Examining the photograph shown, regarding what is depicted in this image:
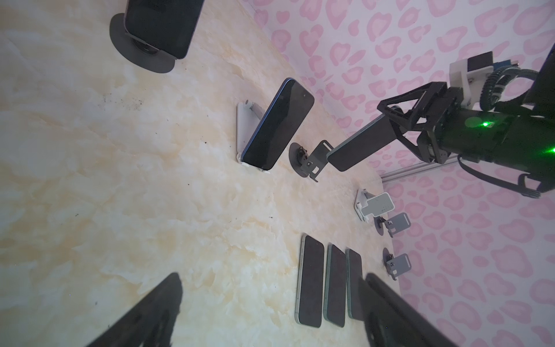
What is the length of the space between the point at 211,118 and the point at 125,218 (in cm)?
19.0

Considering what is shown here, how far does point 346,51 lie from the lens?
23.29 inches

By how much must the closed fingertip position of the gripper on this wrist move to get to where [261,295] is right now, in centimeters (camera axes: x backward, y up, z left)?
(-20.8, -12.7, 1.2)

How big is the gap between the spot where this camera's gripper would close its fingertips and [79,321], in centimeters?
19.4

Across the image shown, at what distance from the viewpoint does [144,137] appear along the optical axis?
0.249 m

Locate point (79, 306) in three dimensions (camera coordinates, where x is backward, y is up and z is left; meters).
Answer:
(-0.171, -0.110, 0.168)

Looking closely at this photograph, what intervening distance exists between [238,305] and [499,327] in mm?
823

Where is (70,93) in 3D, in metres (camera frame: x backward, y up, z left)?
(-0.210, 0.081, 0.215)

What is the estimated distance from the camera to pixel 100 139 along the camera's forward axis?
8.53 inches

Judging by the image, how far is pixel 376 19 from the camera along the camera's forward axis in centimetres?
52.2

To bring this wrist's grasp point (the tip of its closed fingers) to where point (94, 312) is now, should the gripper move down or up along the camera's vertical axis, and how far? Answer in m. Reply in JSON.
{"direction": "down", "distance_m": 0.067}

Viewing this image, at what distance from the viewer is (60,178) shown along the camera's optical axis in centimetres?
18.5

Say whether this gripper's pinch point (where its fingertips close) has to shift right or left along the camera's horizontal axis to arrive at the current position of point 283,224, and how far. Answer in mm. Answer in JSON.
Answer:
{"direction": "right", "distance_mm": 26}

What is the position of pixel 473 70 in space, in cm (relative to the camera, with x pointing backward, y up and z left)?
(-28.1, 13.9, -29.5)

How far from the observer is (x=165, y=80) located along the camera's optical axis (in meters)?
0.293

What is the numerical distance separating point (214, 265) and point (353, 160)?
1.032ft

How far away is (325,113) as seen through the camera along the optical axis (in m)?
0.696

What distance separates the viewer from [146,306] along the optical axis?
0.231 feet

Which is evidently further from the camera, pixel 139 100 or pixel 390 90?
pixel 390 90

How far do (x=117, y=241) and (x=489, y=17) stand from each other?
877 mm

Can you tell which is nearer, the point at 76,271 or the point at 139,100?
the point at 76,271

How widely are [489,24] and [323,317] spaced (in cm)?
78.0

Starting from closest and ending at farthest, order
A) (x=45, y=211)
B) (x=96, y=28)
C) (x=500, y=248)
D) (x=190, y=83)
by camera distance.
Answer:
(x=45, y=211) → (x=96, y=28) → (x=190, y=83) → (x=500, y=248)

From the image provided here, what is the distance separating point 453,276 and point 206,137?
92.5cm

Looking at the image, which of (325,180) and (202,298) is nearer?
(202,298)

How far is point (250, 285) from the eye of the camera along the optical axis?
294mm

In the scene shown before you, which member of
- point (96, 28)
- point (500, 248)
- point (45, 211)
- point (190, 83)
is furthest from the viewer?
point (500, 248)
